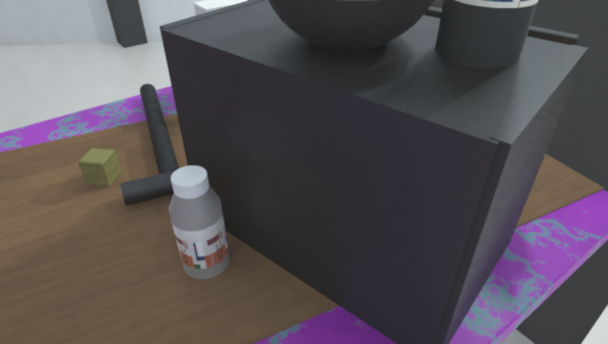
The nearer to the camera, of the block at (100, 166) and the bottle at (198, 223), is the bottle.
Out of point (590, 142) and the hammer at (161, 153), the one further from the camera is point (590, 142).
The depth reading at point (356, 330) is 36.5 cm.
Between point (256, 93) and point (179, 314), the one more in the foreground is point (256, 93).
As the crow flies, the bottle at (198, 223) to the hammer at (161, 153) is 20.4 cm.
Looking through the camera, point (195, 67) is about 35.4 cm away.
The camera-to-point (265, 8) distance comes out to 41.0 cm.
